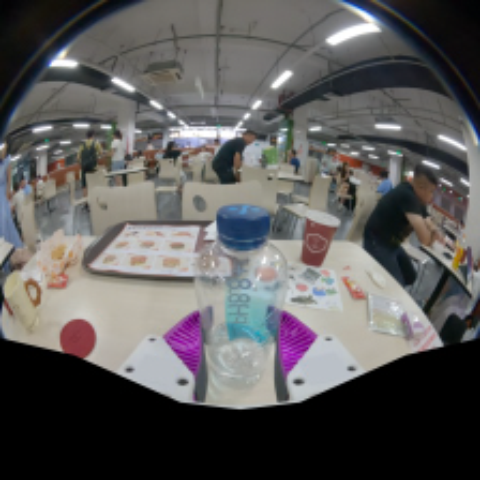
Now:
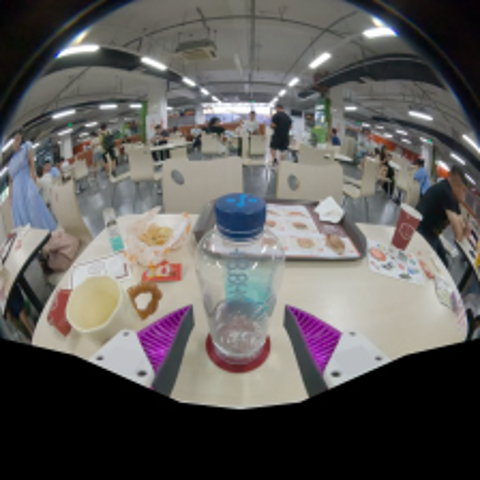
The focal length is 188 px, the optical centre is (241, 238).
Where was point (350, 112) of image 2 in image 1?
[314, 133]
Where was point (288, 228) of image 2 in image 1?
[163, 248]
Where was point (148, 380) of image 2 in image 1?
on the gripper
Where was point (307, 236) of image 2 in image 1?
[177, 256]
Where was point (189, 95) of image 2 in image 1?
[157, 118]
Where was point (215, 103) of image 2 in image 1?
[182, 127]
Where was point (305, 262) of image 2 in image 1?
[160, 281]
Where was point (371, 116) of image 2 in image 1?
[337, 135]
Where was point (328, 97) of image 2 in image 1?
[292, 118]
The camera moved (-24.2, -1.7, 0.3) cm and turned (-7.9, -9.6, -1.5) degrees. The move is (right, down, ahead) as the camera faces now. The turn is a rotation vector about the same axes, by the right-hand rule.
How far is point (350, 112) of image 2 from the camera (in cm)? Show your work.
Same point in image 1: (314, 133)
Lens distortion: too large to triangulate
Estimated depth ≈ 499.6 cm
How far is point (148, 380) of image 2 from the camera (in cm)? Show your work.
Same point in image 1: it moves with the camera, so can't triangulate
Estimated depth ≈ 5.3 cm
